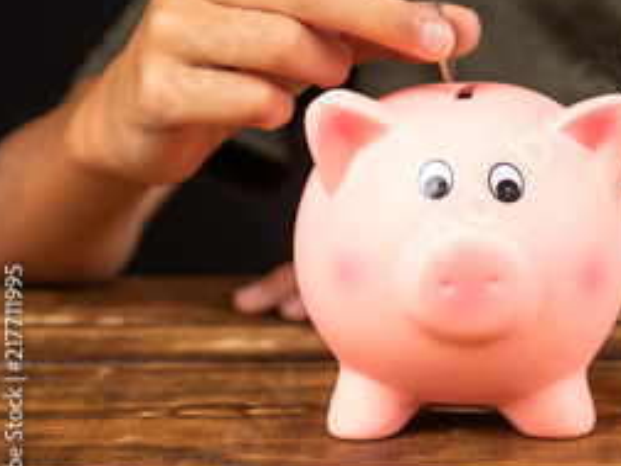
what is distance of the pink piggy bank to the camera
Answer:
Roughly 21.9 in
